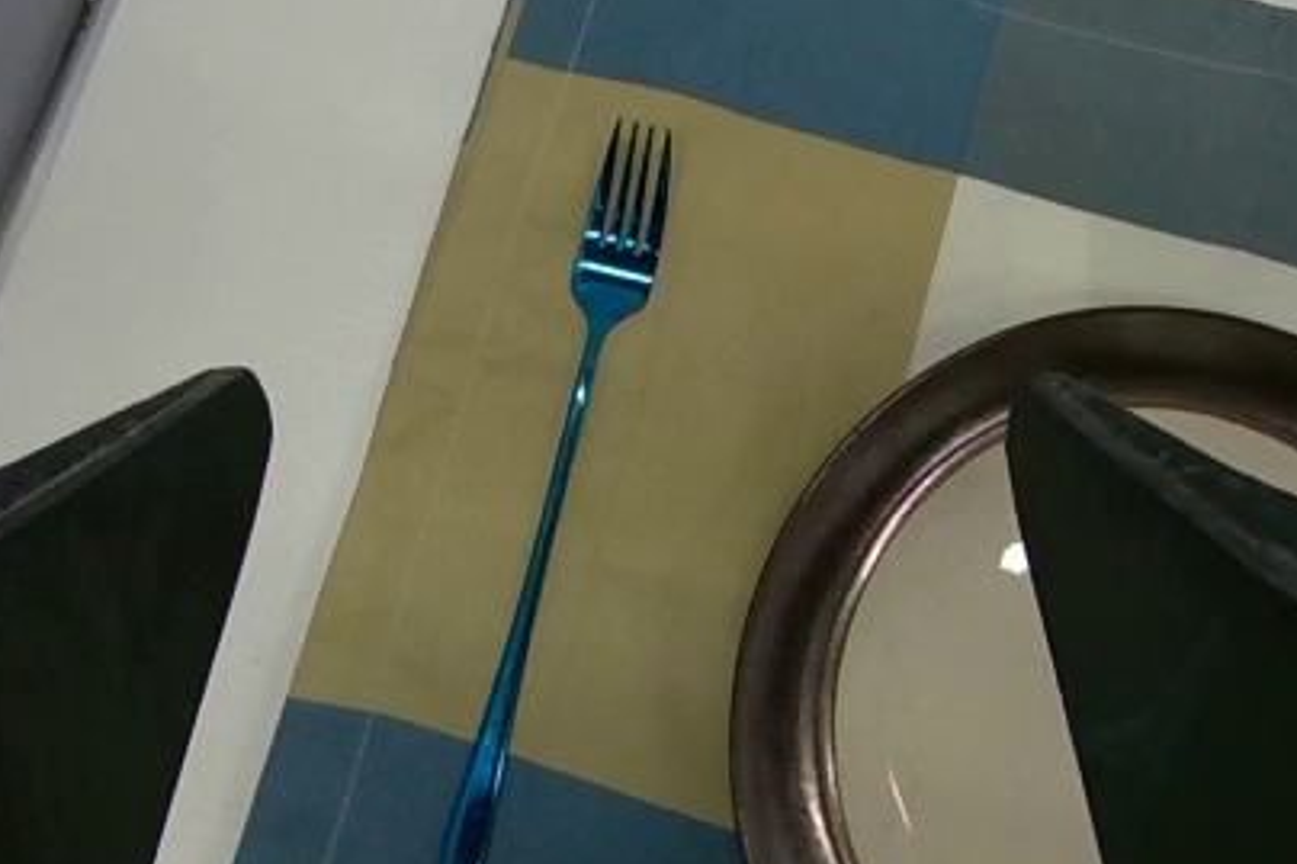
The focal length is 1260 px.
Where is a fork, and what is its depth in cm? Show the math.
Pixel: (627, 216)
Edge pixels: (443, 858), (654, 133)
Apparent size = √((654 - 443)² + (858 - 133)²) = 755 px
Real size ≈ 20.8 cm
Distance = focal length · real size / apparent size = 1260 · 20.8 / 755 = 34.7 cm
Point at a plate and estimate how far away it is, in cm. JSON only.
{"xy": [906, 791], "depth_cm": 32.3}
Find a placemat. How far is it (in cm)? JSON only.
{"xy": [948, 136], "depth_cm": 37.9}
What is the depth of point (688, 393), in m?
0.360
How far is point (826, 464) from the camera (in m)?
0.329
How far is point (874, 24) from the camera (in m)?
0.389
